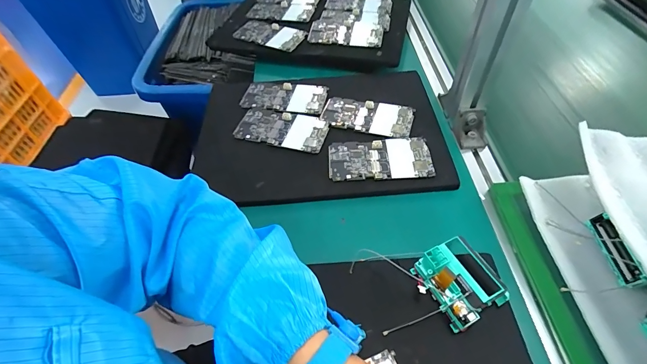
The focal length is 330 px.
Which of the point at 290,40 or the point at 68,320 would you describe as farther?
the point at 290,40

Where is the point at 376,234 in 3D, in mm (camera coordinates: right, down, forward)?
(64, 63, 393)

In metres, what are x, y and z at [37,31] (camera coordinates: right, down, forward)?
(-1.445, -0.759, 1.652)

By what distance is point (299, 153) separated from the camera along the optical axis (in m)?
0.45

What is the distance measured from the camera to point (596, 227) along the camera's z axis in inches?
13.02

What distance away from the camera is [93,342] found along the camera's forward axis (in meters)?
0.19

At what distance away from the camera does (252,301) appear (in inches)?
9.75

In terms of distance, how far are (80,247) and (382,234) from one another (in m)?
0.29

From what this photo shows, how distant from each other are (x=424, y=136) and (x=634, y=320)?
0.28m

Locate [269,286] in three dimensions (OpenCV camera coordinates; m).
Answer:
(-0.041, 0.081, 0.252)

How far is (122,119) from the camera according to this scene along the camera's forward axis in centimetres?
77.3

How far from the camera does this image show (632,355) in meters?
0.27

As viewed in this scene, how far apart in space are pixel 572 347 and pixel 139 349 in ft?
1.15

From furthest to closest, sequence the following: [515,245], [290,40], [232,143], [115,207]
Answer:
[290,40] → [232,143] → [515,245] → [115,207]

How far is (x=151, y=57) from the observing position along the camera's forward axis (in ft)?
2.51

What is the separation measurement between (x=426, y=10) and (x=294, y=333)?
2.74 meters

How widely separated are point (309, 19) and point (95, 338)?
0.61 m

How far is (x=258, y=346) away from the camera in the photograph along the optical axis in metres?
0.24

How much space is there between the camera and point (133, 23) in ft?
5.37

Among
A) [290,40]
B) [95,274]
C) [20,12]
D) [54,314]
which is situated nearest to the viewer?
[54,314]

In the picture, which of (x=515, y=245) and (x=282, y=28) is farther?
(x=282, y=28)

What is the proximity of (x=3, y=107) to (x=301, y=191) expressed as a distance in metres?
0.96

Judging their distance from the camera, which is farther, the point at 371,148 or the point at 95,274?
the point at 371,148
